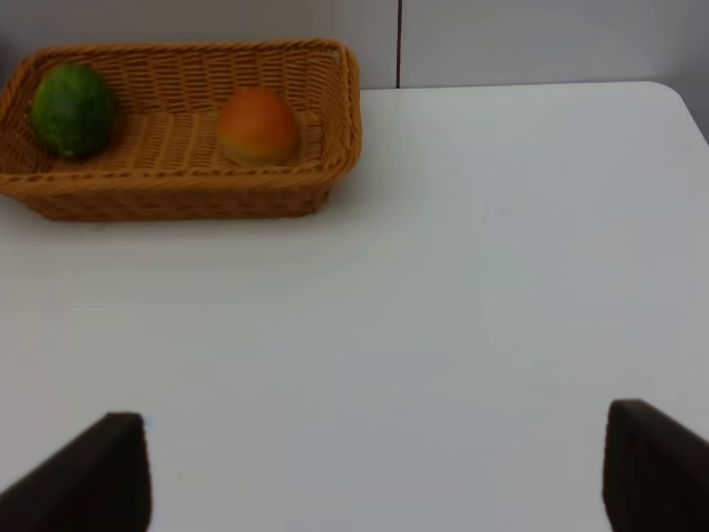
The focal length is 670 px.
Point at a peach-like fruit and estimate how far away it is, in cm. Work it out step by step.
Location: (257, 124)
Edge pixels: (218, 126), (299, 126)
Apparent size = 299 − 218 = 81 px
Physical size ≈ 6.8 cm
Distance = focal length × physical size / apparent size = 670 × 6.8 / 81 = 56.2 cm
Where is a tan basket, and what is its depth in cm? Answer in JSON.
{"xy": [178, 194], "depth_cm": 50.3}
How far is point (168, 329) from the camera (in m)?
0.467
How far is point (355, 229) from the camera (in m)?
0.532
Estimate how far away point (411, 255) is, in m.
0.510
